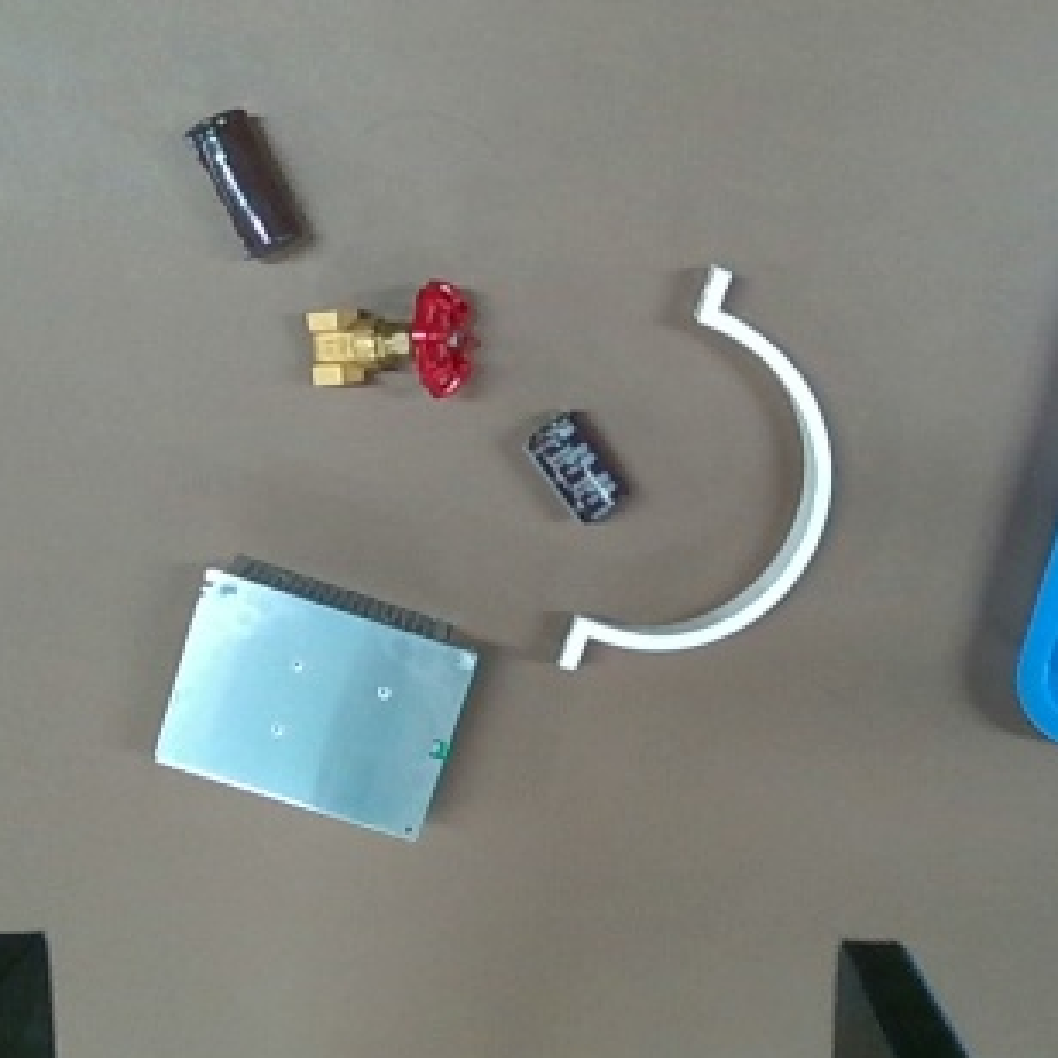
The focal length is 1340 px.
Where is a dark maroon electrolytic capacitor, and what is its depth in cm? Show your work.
Pixel: (228, 142)
Opposite edges: (216, 114), (283, 249)
Apparent size = sqrt((283 - 216)**2 + (249 - 114)**2) = 151 px
Physical size ~ 6.5 cm
Distance from the camera = focal length * physical size / apparent size = 1340 * 6.5 / 151 = 57.7 cm
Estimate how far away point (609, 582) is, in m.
0.64
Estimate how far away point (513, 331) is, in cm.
62.2
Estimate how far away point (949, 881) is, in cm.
67.1
